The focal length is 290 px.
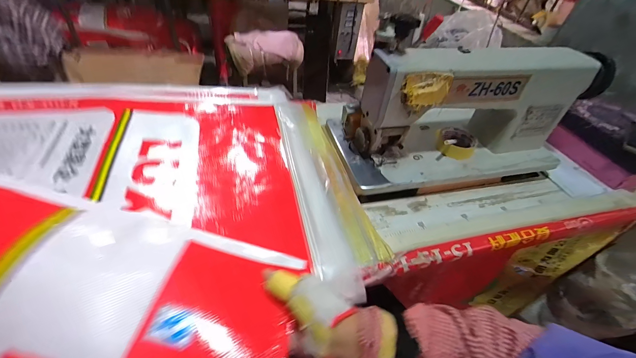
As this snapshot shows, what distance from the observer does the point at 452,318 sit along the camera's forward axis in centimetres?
31.6

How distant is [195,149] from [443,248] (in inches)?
19.59

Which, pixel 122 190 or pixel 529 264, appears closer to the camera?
pixel 122 190

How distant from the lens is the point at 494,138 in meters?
0.68

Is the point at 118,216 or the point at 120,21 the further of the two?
the point at 120,21

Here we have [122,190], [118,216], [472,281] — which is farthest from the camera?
[472,281]

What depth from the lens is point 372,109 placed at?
54.1cm

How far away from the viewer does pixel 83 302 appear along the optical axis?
0.30 metres

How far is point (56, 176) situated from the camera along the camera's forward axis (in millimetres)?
460

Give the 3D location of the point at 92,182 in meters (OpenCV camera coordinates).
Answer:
(-0.353, 0.005, 0.457)

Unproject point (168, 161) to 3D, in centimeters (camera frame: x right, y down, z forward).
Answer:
(-26.9, -3.2, 52.6)

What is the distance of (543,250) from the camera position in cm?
74.5

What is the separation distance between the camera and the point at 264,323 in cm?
31.9

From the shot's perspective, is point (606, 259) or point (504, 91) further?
point (606, 259)

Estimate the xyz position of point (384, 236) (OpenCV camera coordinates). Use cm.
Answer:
(12.1, 10.5, 53.2)

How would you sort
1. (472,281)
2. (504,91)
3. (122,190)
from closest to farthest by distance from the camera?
(122,190), (504,91), (472,281)

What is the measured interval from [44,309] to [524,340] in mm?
467

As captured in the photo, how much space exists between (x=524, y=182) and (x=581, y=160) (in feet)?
0.75

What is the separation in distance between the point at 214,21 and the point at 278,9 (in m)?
0.44

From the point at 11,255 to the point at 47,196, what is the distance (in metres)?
0.09

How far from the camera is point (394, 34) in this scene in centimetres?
47.8

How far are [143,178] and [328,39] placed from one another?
1937 millimetres

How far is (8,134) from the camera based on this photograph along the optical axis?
51.6cm
